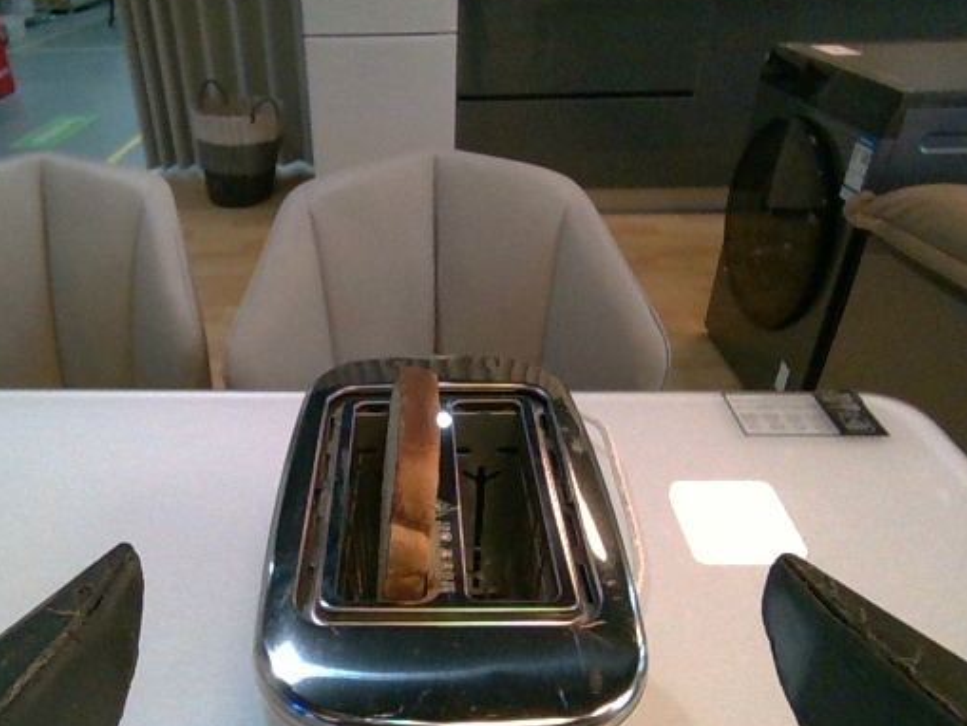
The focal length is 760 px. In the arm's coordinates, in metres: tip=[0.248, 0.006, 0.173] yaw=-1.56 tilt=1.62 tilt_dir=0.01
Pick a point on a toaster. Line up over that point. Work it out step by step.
Toaster: pixel (447, 673)
Where the gripper would land: below the image
Gap right in the image ≈ 0.007 m
Gap up in the image ≈ 0.118 m
Image right, in the arm's axes = (cos(yaw), sin(yaw)) = (cos(-1.56), sin(-1.56)) = (0.011, -1.000)
Image up, in the arm's axes = (-sin(yaw), cos(yaw)) = (1.000, 0.011)
Move = gap right × image right + gap up × image up = 0.007 × (0.011, -1.000) + 0.118 × (1.000, 0.011) = (0.118, -0.006) m
Target = tip + move = (0.248, 0.006) + (0.118, -0.006) = (0.366, 0.000) m
Distance to move = √(0.118² + (-0.006)²) = 0.118 m
Lined up before the move (within 0.02 m)? 0.118 ≥ 0.02, so no
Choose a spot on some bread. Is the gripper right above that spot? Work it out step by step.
Bread: pixel (413, 483)
Where the gripper would land: below the image
Gap right in the image ≈ -0.003 m
Gap up in the image ≈ 0.182 m
Image right, in the arm's axes = (cos(yaw), sin(yaw)) = (cos(-1.56), sin(-1.56)) = (0.011, -1.000)
Image up, in the arm's axes = (-sin(yaw), cos(yaw)) = (1.000, 0.011)
Move = gap right × image right + gap up × image up = -0.003 × (0.011, -1.000) + 0.182 × (1.000, 0.011) = (0.182, 0.005) m
Target = tip + move = (0.248, 0.006) + (0.182, 0.005) = (0.430, 0.011) m
Distance to move = √(0.182² + 0.005²) = 0.182 m
Lined up (within 0.02 m)? 0.182 ≥ 0.02, so no
